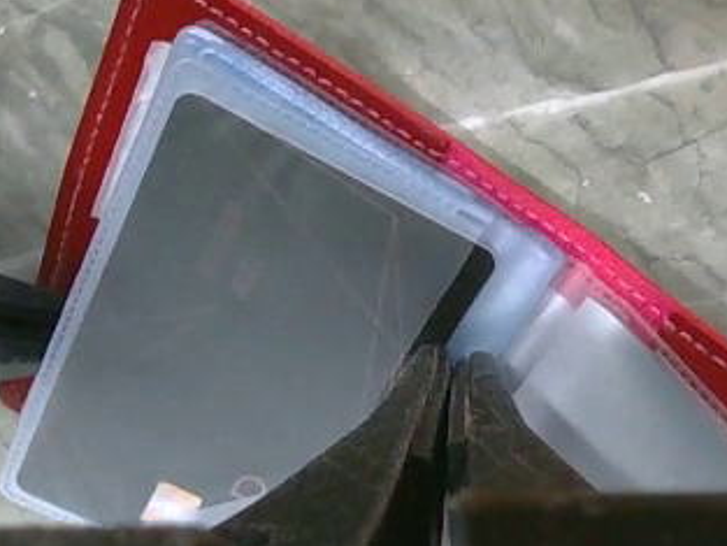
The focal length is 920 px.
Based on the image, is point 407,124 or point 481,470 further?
point 407,124

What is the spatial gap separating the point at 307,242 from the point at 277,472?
0.04m

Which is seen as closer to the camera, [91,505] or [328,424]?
[328,424]

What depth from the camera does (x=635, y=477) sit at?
140 millimetres

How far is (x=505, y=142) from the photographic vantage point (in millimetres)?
143

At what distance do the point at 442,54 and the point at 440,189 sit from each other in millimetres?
22

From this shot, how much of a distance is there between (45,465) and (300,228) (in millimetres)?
74

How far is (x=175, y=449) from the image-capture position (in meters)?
0.17

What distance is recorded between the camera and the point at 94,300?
0.17 meters

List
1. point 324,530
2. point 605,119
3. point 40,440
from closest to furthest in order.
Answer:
point 324,530
point 605,119
point 40,440

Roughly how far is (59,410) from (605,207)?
4.18 inches

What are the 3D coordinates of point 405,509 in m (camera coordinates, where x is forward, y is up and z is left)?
(0.083, -0.021, -0.004)

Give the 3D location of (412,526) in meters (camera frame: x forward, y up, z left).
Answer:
(0.081, -0.022, -0.004)

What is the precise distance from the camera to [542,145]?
0.459ft

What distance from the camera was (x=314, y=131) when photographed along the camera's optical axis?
0.14 m

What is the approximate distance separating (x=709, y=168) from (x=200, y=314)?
87 millimetres

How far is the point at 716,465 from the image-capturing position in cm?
13.5

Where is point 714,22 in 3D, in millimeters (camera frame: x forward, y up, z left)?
(124, 36, -50)

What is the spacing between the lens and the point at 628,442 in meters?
0.14

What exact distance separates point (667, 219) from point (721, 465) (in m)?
0.04

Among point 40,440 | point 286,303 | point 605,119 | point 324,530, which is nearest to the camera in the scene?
point 324,530

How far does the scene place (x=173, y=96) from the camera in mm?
149
